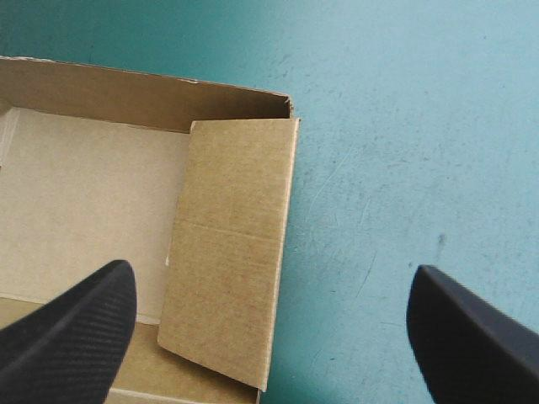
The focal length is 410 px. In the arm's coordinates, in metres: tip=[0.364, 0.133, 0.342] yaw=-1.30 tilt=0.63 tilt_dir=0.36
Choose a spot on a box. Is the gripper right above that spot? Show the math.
Box: pixel (104, 146)
Spot straight below the gripper: (285, 293)
Gap right in the picture ≈ -0.179 m
Gap up in the picture ≈ 0.136 m
Picture right, in the arm's axes = (cos(yaw), sin(yaw)) = (cos(-1.30), sin(-1.30)) = (0.267, -0.964)
Picture up, in the arm's axes = (-sin(yaw), cos(yaw)) = (0.964, 0.267)
Move = gap right · picture right + gap up · picture up = -0.179 · (0.267, -0.964) + 0.136 · (0.964, 0.267) = (0.083, 0.209) m
New position = tip + move = (0.364, 0.133) + (0.083, 0.209) = (0.447, 0.342) m
Distance to move = √(0.083² + 0.209²) = 0.225 m
Lined up (within 0.02 m)? 0.225 ≥ 0.02, so no
